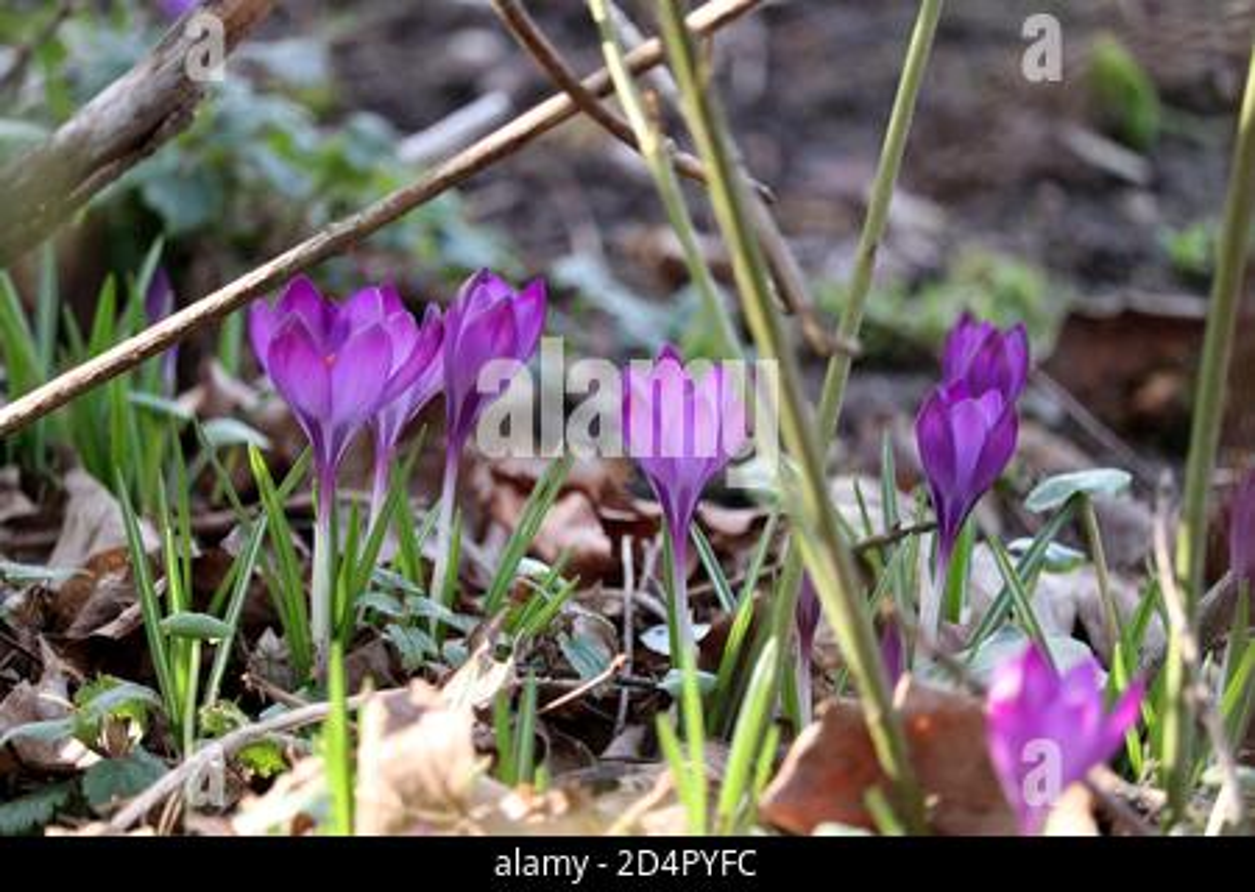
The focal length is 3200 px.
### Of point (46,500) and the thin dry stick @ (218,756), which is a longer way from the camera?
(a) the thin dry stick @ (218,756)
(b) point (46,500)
(b) point (46,500)

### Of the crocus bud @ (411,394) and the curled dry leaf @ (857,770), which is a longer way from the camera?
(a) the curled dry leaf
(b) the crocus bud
(b) the crocus bud

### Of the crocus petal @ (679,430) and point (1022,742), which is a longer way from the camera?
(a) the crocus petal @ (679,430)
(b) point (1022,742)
(a) the crocus petal @ (679,430)

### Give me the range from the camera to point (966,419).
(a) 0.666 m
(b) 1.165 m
(a) 0.666 m

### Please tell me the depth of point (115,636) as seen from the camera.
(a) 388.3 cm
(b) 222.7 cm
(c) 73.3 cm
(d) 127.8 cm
(c) 73.3 cm

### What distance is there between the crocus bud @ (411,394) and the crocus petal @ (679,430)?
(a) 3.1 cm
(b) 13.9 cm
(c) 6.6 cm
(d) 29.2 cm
(c) 6.6 cm

